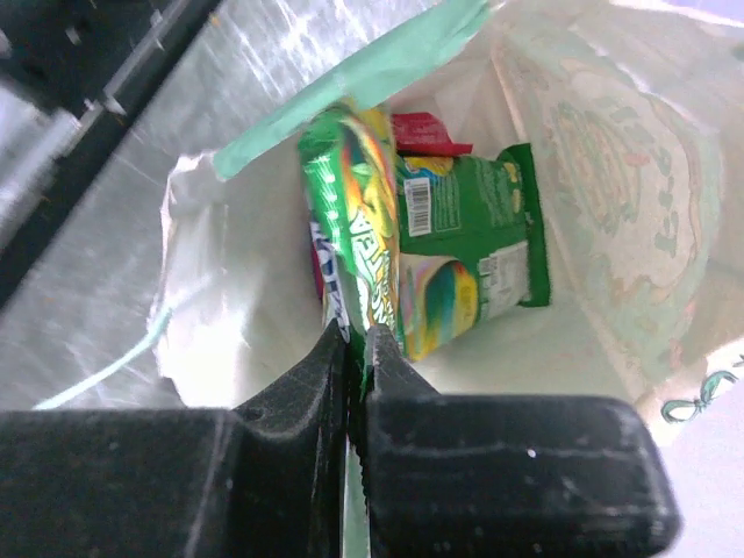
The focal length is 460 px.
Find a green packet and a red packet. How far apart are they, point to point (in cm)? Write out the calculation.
Green packet: pixel (473, 258), depth ≈ 33.0 cm
Red packet: pixel (422, 134), depth ≈ 34.6 cm
Difference across the image ≈ 10.1 cm
Depth difference = 34.6 - 33.0 = 1.6 cm
Total distance = sqrt(difference across the image^2 + depth difference^2) = sqrt(10.1^2 + 1.6^2) = 10.2 cm
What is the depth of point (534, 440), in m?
0.03
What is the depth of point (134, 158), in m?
0.27
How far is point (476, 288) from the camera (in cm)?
33.3
